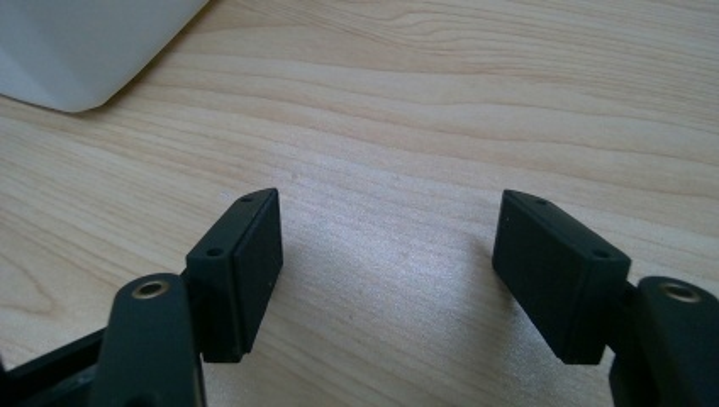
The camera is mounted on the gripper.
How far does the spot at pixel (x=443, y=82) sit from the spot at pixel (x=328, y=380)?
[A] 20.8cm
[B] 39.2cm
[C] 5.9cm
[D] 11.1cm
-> D
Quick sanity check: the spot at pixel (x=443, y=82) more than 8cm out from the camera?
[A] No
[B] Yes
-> B
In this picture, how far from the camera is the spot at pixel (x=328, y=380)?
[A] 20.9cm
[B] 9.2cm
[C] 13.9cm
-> B
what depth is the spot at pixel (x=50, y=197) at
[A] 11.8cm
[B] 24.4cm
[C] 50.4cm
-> A
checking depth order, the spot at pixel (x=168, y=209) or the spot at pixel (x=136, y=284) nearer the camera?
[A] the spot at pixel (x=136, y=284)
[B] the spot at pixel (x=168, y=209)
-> A
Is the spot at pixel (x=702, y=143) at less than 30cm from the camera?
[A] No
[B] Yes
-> B
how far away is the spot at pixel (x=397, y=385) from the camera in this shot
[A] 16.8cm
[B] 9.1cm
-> B
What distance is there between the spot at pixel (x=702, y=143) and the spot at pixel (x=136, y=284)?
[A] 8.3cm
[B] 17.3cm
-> B
